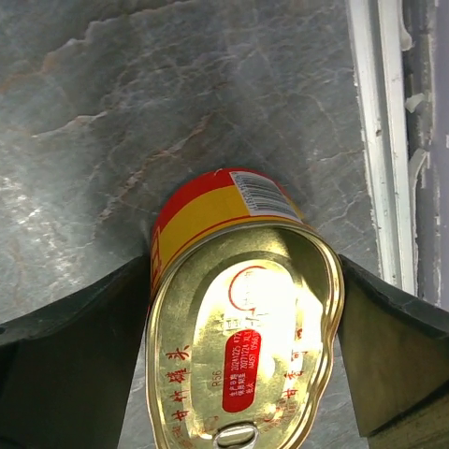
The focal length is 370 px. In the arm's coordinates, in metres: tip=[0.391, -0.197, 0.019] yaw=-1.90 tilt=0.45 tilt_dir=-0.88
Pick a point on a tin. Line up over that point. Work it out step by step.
Tin: pixel (247, 284)
Spot straight below the gripper: (237, 266)
Error right in the image ≈ -0.004 m
Error up in the image ≈ 0.015 m (measured in the arm's xy plane; from this camera angle, the point appears below the landing spot)
Image right, in the arm's axes = (cos(yaw), sin(yaw)) = (cos(-1.90), sin(-1.90)) = (-0.323, -0.946)
Image up, in the arm's axes = (-sin(yaw), cos(yaw)) = (0.946, -0.323)
Move = error right * image right + error up * image up = -0.004 * (-0.323, -0.946) + 0.015 * (0.946, -0.323) = (0.015, -0.001) m
New position = tip + move = (0.391, -0.197) + (0.015, -0.001) = (0.406, -0.198) m
Length of the move = sqrt(0.015^2 + (-0.001)^2) = 0.015 m
Already lined up (within 0.02 m)? 0.015 < 0.02, so yes
